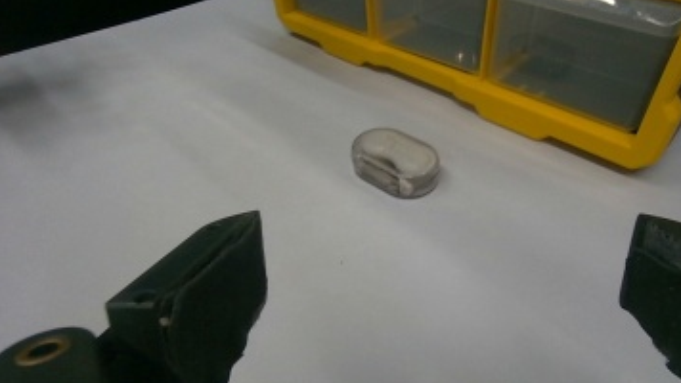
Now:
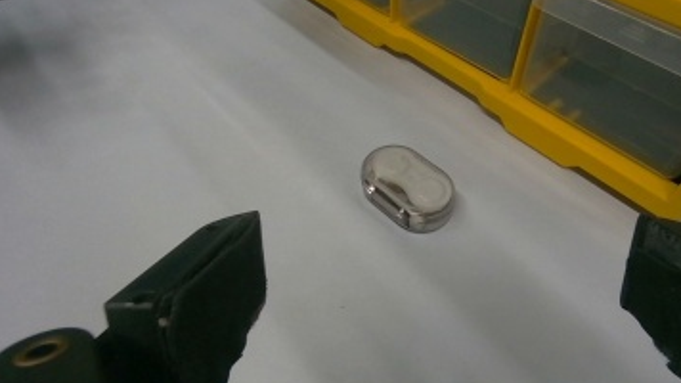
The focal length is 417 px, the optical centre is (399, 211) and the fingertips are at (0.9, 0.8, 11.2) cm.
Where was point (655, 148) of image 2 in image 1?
[614, 106]
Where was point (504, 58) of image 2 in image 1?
[473, 58]
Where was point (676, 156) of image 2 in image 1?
[632, 108]
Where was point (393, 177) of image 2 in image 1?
[381, 152]
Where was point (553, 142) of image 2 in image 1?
[525, 117]
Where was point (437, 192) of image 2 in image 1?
[423, 159]
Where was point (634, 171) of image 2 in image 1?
[598, 129]
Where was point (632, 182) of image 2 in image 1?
[598, 138]
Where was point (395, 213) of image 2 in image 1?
[386, 180]
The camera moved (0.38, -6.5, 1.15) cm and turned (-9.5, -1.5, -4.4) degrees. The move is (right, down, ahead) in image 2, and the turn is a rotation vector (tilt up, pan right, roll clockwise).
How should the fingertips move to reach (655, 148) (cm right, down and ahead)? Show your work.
In image 1: (614, 106)
Lens distortion: small
Corrected for the turn = (614, 106) rotated by (9.5, 1.5, 4.4) degrees = (651, 45)
Parallax in y = 45 - 148 = -103 px
Pixels from centre = 45 - 211 = -166 px
Depth = (focal length * move down - pixels from centre * move ahead) / parallax = (417 * (-6.5) - (-166) * 1.15) / (-103) = (-2710.5 - (-190.9)) / (-103) = -2519.6 / (-103) = 24.5 cm
Right of the camera ~ 15.2 cm
Down from the camera ~ -3.8 cm
From the fingertips = (right, down, depth) - fingertips = (15.2, -3.8, 24.5) - (0.9, 0.8, 11.2) = (14.3, -4.6, 13.3) cm
Between the fingers? no
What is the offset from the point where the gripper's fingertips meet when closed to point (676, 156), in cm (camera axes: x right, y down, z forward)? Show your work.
In image 1: (632, 108)
Lens distortion: small
Corrected for the turn = (632, 108) rotated by (9.5, 1.5, 4.4) degrees = (670, 49)
Parallax in y = 49 - 156 = -107 px
Pixels from centre = 49 - 211 = -162 px
Depth = (focal length * move down - pixels from centre * move ahead) / parallax = (417 * (-6.5) - (-162) * 1.15) / (-107) = (-2710.5 - (-186.3)) / (-107) = -2524.2 / (-107) = 23.6 cm
Right of the camera ~ 15.8 cm
Down from the camera ~ -3.2 cm
From the fingertips = (right, down, depth) - fingertips = (15.8, -3.2, 23.6) - (0.9, 0.8, 11.2) = (14.9, -4.0, 12.4) cm
Between the fingers? no
